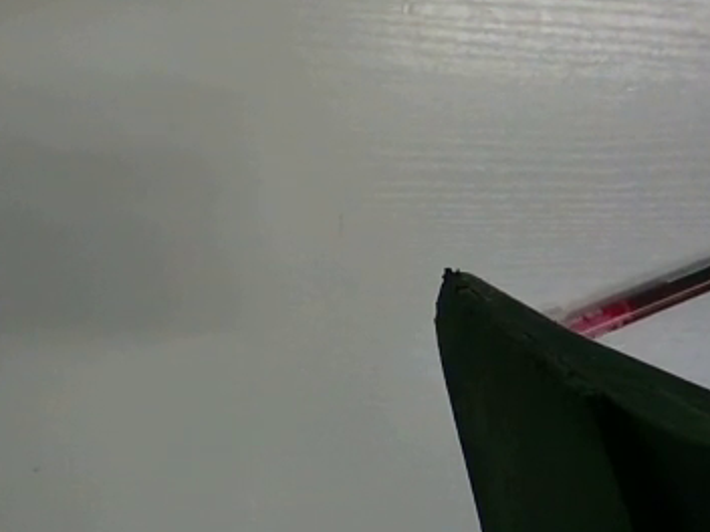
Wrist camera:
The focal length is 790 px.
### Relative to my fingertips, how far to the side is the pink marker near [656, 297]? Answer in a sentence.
I need to move sideways to line up with the pink marker near [656, 297], and the move is 16.5 centimetres right.

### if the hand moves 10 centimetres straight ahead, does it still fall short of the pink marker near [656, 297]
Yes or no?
No.

